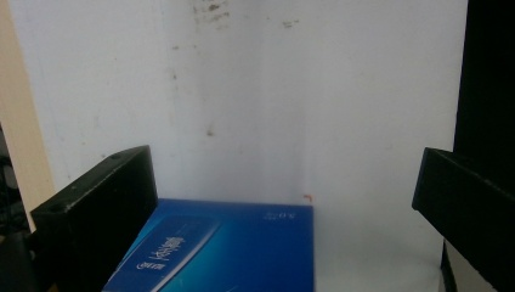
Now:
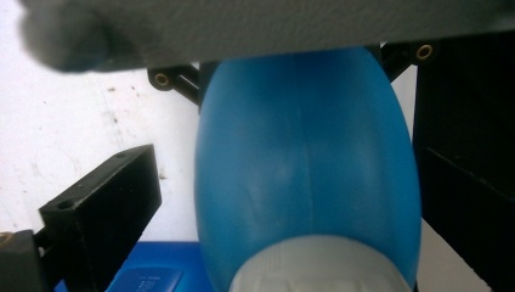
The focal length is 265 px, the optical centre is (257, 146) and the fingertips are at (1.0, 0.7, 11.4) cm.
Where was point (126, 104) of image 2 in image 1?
[187, 61]
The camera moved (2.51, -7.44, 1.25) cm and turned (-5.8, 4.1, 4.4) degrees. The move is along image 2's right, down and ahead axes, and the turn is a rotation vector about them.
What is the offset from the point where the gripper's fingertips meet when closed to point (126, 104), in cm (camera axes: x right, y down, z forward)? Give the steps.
Match in image 1: (187, 61)
Lens distortion: small
With the camera's turn undone = (187, 61) rotated by (5.8, -4.1, -4.4) degrees = (155, 35)
Parallax in y = 35 - 104 = -69 px
Pixels from centre = 35 - 146 = -111 px
Depth = (focal length * move down - pixels from centre * move ahead) / parallax = (265 * (-7.44) - (-111) * 1.25) / (-69) = (-1971.6 - (-138.75)) / (-69) = -1832.85 / (-69) = 26.6 cm
Right of the camera = (x - centre x) * depth / focal length = (126 - 257) * 26.6 / 265 = -13.1 cm
Down from the camera = (y - centre y) * depth / focal length = (104 - 146) * 26.6 / 265 = -4.2 cm
Offset = (right, down, depth) - fingertips = (-13.1, -4.2, 26.6) - (1.0, 0.7, 11.4) = (-14.1, -4.9, 15.2) cm
Between the fingers? no
